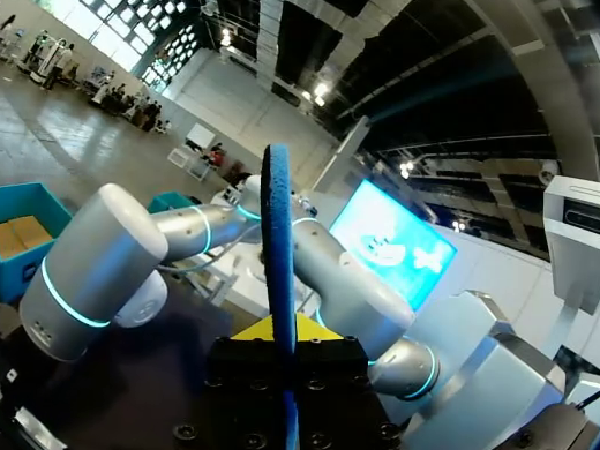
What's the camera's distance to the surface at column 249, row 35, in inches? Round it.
246 in
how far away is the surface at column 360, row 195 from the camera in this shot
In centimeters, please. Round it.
190 cm
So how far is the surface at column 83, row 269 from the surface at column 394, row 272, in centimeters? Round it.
197 cm
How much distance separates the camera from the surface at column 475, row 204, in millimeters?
6403 mm
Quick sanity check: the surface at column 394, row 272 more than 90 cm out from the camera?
Yep
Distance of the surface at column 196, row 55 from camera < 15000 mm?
Yep
